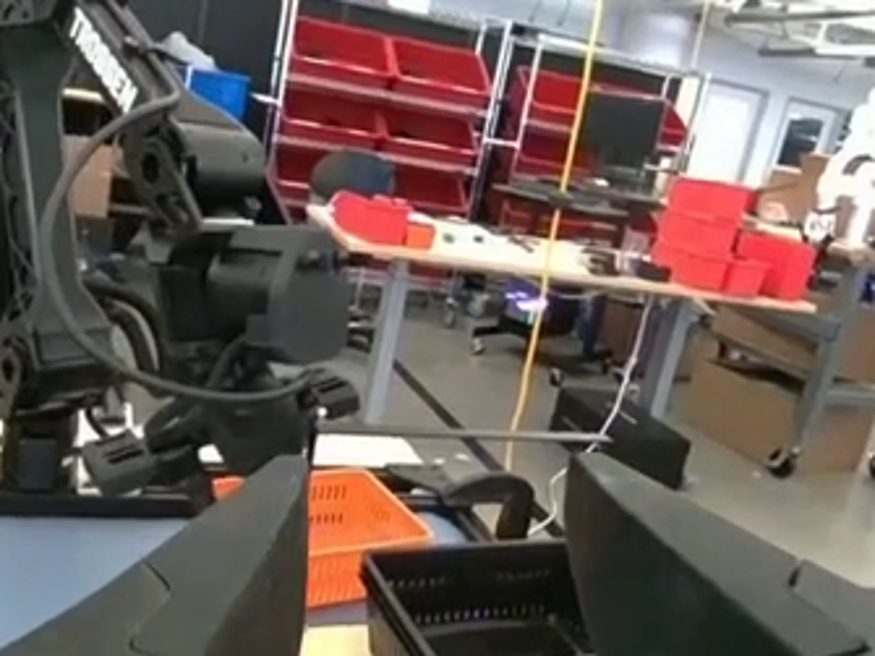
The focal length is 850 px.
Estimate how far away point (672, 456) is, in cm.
296.3
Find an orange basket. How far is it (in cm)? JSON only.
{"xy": [364, 521], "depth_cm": 69.2}
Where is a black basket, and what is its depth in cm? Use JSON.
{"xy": [474, 612], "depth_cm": 50.9}
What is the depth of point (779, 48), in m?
4.830
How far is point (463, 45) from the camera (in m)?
4.433
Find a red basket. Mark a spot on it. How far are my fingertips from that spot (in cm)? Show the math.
Where the fingertips would meet: at (435, 483), depth ≈ 10.9 cm
Red basket: at (340, 53), depth ≈ 400.0 cm
Ahead = object depth − fingertip depth = 400.0 − 10.9 = 389.1 cm
Right of the fingertips ≈ -7.3 cm
Down from the fingertips ≈ -137.8 cm
Distance = √(ahead² + right² + down²) = √(389.1² + (-7.3)² + (-137.8)²) = 412.8 cm
